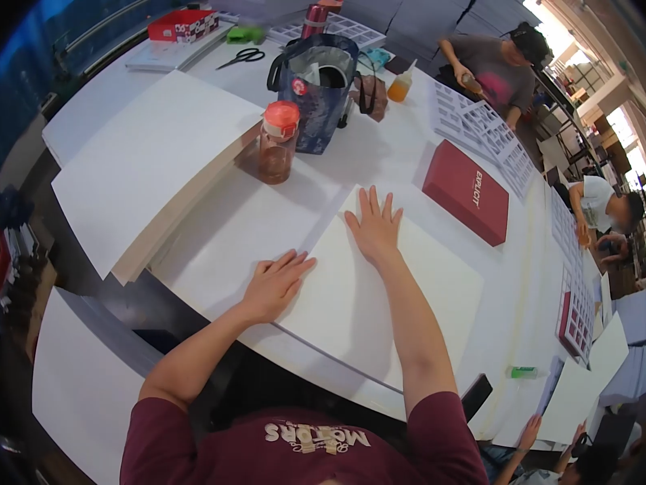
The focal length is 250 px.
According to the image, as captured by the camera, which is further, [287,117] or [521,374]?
[521,374]

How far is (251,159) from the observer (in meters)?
0.547

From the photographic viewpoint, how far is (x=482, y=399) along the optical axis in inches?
18.39

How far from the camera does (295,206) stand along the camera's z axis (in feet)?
1.786

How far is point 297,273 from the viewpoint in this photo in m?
0.447

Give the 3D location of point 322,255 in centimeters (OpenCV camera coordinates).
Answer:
(-0.1, 2.4, 47.5)

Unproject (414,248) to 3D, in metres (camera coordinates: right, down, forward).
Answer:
(0.206, 0.014, 0.536)

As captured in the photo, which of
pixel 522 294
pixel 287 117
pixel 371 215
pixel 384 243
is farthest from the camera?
pixel 522 294

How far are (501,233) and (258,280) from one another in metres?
0.679

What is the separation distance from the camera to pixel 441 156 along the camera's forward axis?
0.646 m

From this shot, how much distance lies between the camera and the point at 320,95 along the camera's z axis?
392 mm

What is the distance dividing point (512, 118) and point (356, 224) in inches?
46.90

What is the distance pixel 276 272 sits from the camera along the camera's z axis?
0.447 m

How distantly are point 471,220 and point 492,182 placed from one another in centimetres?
20.3

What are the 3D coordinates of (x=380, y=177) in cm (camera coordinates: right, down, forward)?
(15.0, -17.1, 62.8)

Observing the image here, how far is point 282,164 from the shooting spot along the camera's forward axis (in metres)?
0.507

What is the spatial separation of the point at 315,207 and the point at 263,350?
1.048ft

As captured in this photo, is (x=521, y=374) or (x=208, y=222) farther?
(x=521, y=374)

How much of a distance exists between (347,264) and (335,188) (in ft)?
0.657

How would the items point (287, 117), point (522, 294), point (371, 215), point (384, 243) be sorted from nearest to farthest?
point (287, 117), point (384, 243), point (371, 215), point (522, 294)

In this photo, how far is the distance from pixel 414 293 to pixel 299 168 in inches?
15.41

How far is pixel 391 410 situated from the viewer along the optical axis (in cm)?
42.1
